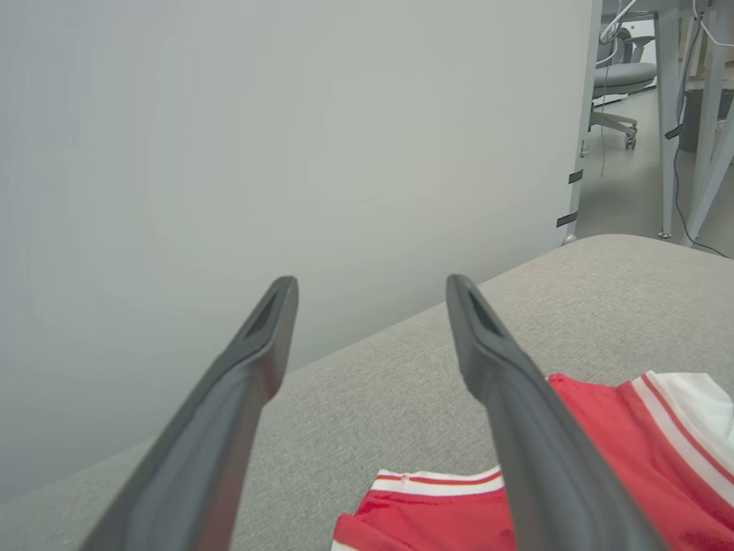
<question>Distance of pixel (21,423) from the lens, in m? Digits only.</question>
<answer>0.480</answer>
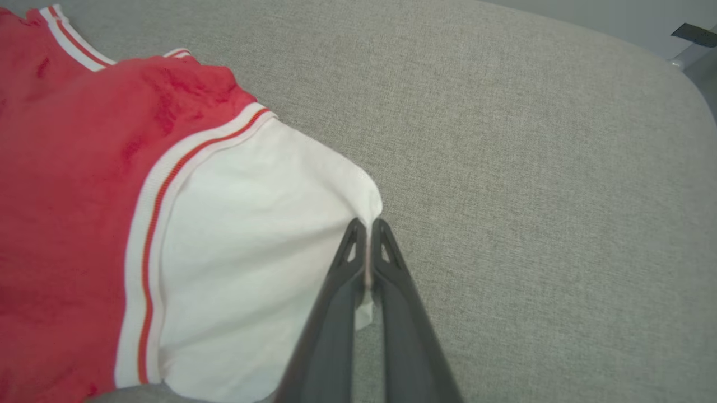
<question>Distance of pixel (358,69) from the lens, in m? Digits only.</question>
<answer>0.195</answer>
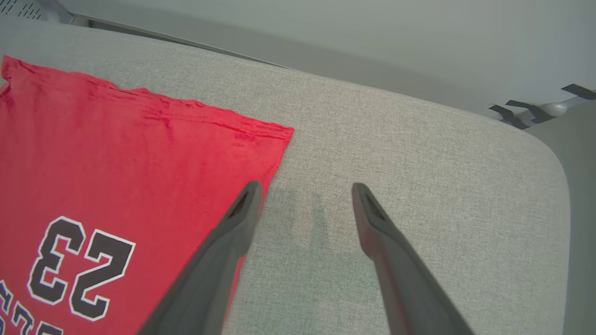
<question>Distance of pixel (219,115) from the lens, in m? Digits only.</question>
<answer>0.244</answer>
